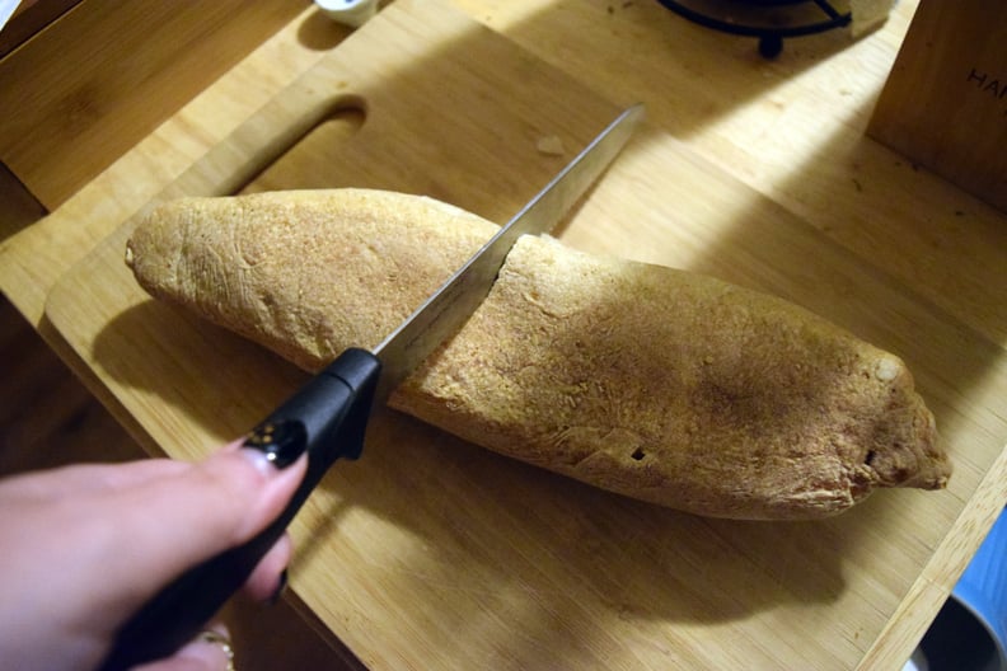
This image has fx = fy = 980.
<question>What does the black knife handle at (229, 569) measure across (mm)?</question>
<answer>Roughly 27 millimetres.</answer>
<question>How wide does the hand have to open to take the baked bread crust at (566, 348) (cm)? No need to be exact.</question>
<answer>Around 8 centimetres, I'd say.</answer>
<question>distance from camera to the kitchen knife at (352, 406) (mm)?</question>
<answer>I'd estimate 321 millimetres.</answer>
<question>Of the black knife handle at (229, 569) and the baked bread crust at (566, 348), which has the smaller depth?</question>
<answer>The nearer one is the black knife handle.</answer>
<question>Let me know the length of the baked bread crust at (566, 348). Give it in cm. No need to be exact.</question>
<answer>Estimated 32 centimetres.</answer>
